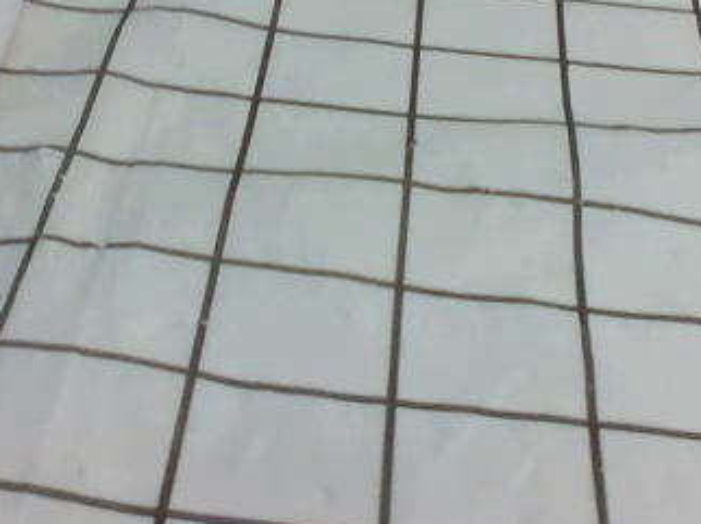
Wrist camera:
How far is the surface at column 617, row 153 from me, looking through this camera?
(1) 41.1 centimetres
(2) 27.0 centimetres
(1) 41.1 centimetres
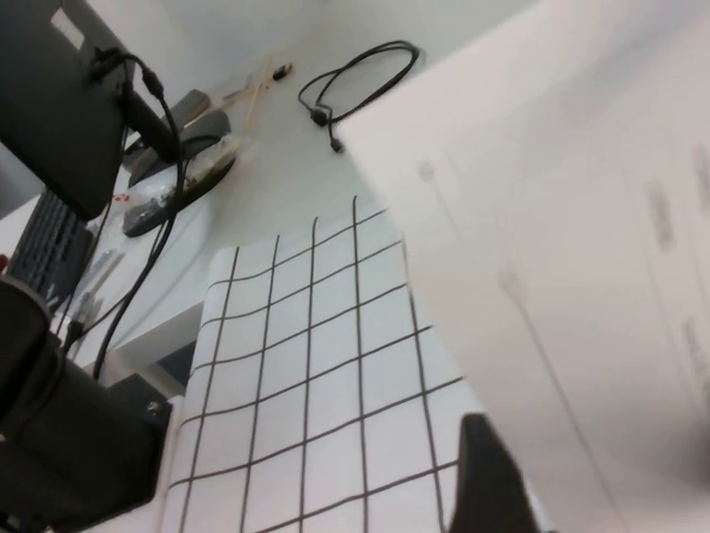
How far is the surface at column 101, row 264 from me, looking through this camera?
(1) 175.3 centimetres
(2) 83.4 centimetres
(2) 83.4 centimetres
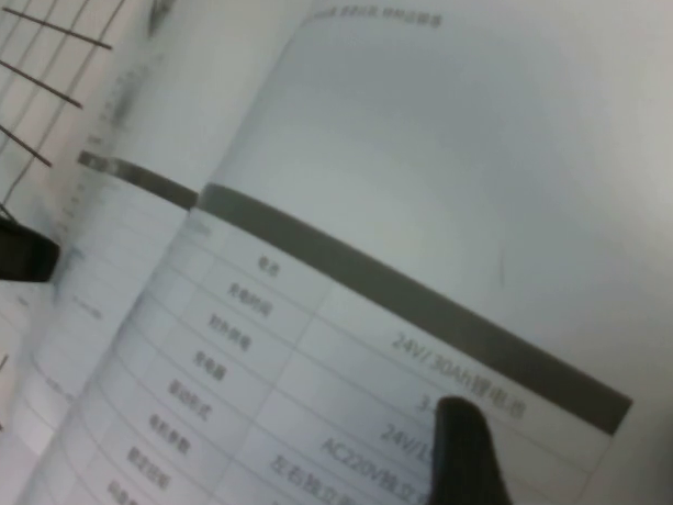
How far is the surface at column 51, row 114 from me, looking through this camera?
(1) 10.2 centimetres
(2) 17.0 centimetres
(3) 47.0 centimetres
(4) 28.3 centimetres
(3) 47.0 centimetres
